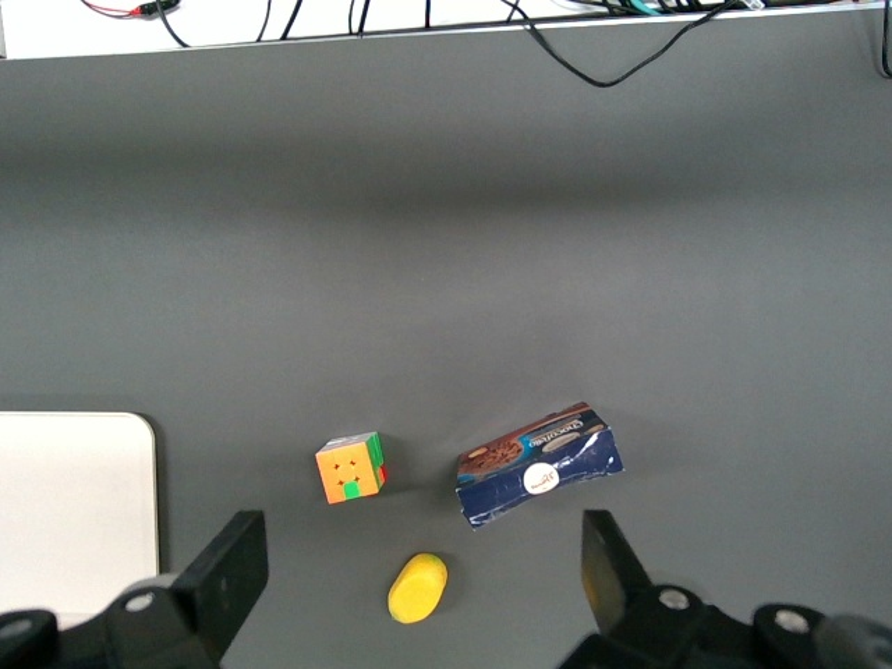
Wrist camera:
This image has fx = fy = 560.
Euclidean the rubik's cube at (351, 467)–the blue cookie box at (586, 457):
0.231m
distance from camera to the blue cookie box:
0.502m
